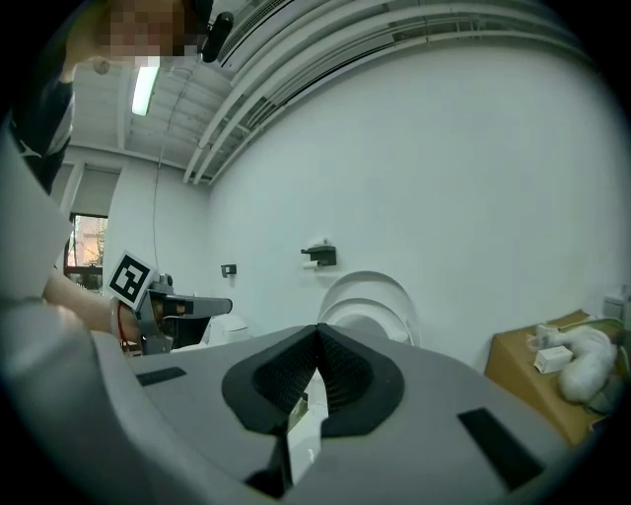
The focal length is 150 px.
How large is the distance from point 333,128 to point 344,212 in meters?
0.626

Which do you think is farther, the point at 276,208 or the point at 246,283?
the point at 246,283

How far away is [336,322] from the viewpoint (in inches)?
20.41

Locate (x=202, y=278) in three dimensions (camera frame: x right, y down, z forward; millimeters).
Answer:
(-1765, 401, 1974)

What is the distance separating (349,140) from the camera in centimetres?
76.6

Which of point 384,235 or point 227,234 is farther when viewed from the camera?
point 227,234

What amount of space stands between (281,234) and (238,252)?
66.5cm

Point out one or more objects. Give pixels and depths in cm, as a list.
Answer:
- seat (370, 300): 48.4 cm

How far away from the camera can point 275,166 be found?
1.148 meters

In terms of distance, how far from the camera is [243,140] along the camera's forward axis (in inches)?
60.66

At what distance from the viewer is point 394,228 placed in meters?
0.622

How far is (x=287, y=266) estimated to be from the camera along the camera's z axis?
0.989 metres

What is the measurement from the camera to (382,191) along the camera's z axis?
25.93 inches

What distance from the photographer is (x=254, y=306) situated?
119.2 cm

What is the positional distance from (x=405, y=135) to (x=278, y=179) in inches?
36.39

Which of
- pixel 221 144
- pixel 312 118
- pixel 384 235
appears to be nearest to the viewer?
pixel 384 235

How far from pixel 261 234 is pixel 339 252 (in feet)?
2.344

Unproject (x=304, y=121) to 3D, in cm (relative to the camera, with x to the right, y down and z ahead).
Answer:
(-10.2, -108.3, 100.1)
